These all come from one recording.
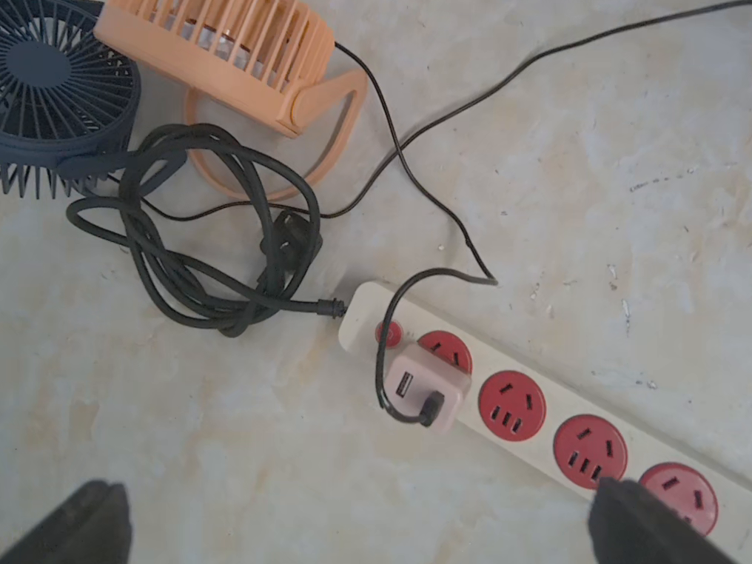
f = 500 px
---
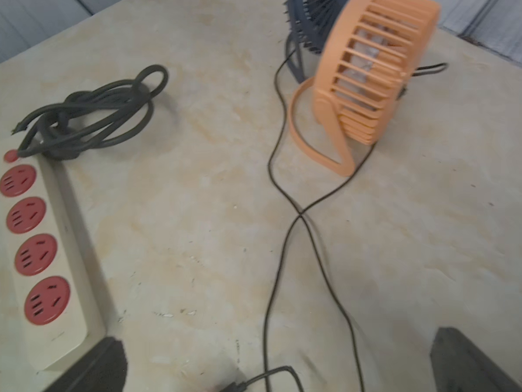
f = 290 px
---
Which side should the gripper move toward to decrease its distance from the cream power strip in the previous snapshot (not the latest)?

right

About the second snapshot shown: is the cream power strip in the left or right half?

left

